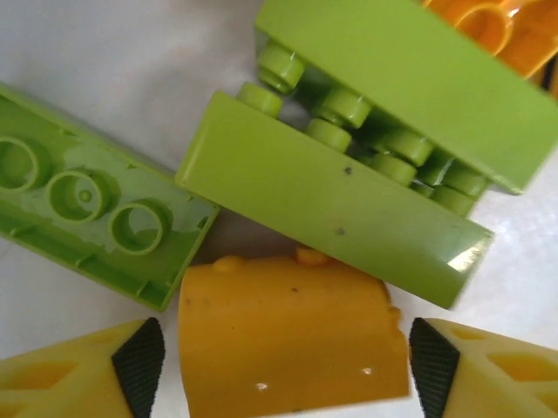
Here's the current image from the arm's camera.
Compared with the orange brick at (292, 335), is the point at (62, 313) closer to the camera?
no
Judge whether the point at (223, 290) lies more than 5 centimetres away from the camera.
yes
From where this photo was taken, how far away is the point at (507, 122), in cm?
The point at (507, 122) lies at roughly 6.6 centimetres from the camera.
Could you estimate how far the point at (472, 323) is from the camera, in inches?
The camera is separated from the point at (472, 323) by 4.2 inches.
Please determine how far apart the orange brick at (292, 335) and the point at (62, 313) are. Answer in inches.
The distance separating the orange brick at (292, 335) and the point at (62, 313) is roughly 2.8 inches.
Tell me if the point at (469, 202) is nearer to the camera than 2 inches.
no
